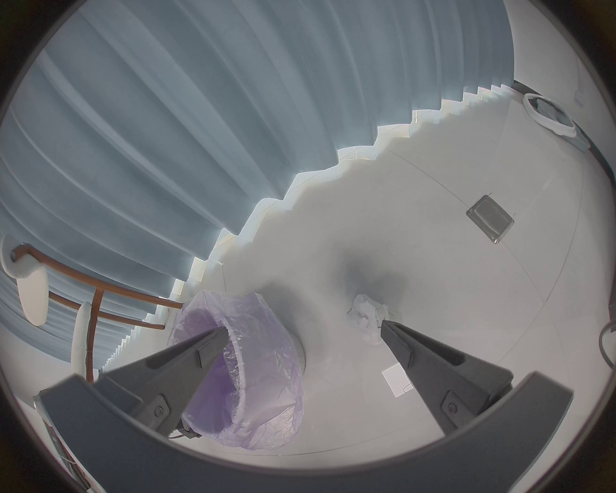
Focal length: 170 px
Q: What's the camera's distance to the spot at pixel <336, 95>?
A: About 400 mm.
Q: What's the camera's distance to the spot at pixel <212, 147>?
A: About 429 mm.
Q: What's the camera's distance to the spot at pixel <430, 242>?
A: About 358 mm.
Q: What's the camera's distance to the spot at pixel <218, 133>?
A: About 374 mm.
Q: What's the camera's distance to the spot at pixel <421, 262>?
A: About 350 mm.
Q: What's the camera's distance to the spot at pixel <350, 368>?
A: About 317 mm.
